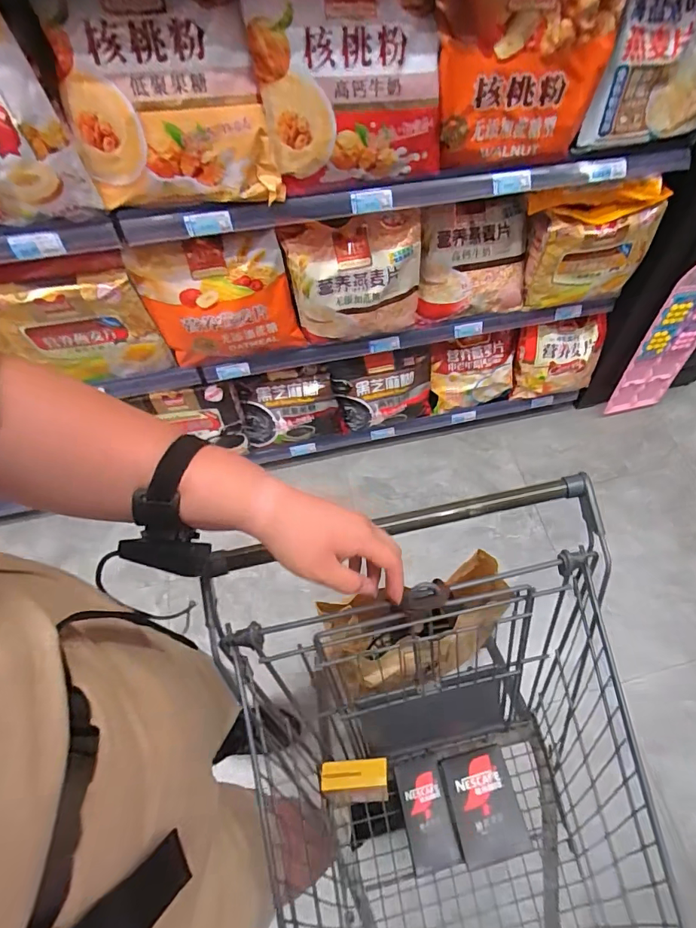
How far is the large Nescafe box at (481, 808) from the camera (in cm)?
77.2
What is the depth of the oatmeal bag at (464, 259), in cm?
118.8
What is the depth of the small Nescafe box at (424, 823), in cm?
78.5
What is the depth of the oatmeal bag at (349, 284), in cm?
109.0
